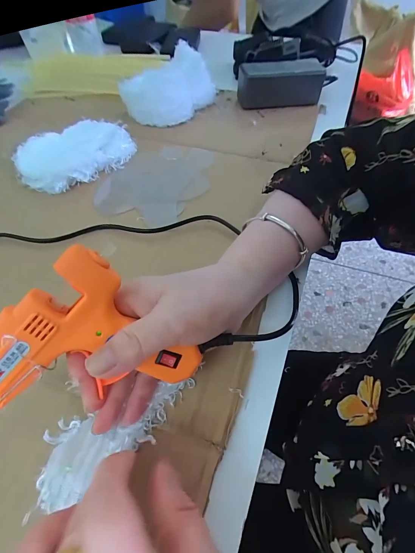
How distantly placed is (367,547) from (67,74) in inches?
32.85

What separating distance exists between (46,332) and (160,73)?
455 mm

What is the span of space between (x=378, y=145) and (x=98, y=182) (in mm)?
320

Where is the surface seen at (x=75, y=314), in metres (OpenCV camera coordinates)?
(-0.076, 0.022, 0.170)

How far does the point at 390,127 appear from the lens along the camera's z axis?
9.51 inches

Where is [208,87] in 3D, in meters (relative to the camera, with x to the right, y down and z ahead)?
(0.002, -0.326, 0.509)

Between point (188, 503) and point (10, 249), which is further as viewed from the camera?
point (10, 249)

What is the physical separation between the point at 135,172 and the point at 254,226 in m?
0.231

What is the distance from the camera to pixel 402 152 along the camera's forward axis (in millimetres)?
226

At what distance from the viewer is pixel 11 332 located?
0.160 metres

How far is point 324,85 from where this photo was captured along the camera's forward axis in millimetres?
493

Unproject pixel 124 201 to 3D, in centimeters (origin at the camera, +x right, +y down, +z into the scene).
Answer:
(-10.3, -9.3, 36.7)

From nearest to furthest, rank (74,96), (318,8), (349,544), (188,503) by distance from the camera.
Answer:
(188,503) → (349,544) → (74,96) → (318,8)

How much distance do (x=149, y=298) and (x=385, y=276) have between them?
132.0 cm

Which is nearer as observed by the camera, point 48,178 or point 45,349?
point 45,349

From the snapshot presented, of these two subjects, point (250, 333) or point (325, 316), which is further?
point (325, 316)

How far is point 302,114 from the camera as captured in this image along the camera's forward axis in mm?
488

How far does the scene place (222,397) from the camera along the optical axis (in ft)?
0.726

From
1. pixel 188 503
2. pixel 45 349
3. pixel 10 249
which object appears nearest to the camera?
pixel 188 503

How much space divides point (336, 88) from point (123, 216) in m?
0.457

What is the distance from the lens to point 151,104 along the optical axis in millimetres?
459

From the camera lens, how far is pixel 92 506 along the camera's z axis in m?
0.122

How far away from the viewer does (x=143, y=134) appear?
461mm
